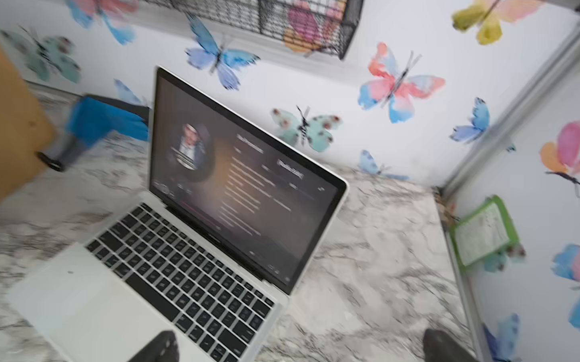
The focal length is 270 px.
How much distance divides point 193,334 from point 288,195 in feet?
0.702

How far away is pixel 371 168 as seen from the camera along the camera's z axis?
2.047 ft

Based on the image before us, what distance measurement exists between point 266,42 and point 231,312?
0.422 meters

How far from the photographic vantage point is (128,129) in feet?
1.756

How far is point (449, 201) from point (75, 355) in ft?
2.416

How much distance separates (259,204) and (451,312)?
0.379 m

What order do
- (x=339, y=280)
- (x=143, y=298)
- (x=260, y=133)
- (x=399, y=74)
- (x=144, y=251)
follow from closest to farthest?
(x=260, y=133)
(x=143, y=298)
(x=144, y=251)
(x=339, y=280)
(x=399, y=74)

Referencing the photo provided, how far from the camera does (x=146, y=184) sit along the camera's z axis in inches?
19.45

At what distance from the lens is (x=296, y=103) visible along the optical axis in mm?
553

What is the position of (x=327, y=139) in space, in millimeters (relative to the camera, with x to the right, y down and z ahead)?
(84, -84, 595)

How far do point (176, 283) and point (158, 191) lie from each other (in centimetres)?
15.5

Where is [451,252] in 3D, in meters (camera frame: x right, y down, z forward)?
(0.336, 0.139, 0.546)

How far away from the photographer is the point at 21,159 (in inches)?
17.09

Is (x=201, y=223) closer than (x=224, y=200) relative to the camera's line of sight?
No

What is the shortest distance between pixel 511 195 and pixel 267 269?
0.466m

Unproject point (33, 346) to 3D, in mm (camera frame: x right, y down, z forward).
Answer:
(-307, 185, 317)

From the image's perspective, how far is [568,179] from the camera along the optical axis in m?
0.405

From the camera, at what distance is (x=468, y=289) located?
1.676 feet

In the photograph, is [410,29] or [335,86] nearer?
[410,29]

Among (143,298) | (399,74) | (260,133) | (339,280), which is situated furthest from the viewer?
(399,74)

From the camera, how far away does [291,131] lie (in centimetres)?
59.5

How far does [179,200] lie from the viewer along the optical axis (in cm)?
44.4

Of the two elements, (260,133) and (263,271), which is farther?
(263,271)
